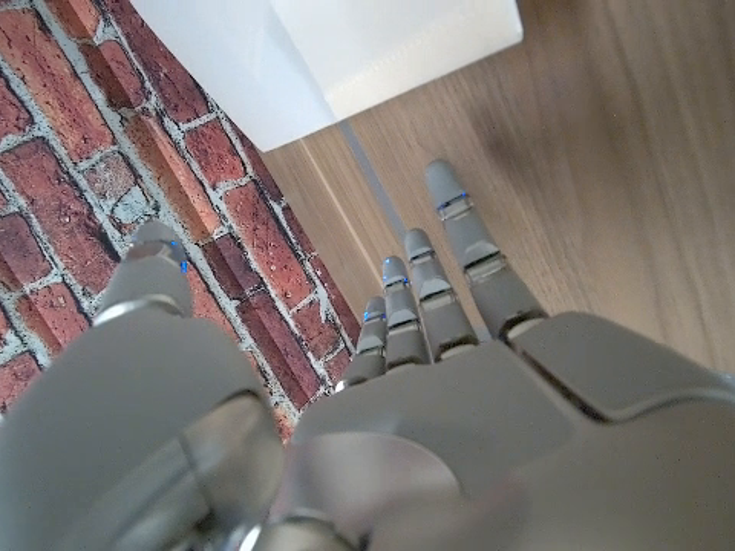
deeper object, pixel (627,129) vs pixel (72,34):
Pixel (72,34).
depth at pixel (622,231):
171 mm.
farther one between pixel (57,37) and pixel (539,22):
Pixel (57,37).
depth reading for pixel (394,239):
343 mm.
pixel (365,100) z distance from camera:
171 mm.
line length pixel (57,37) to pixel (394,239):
501 mm.
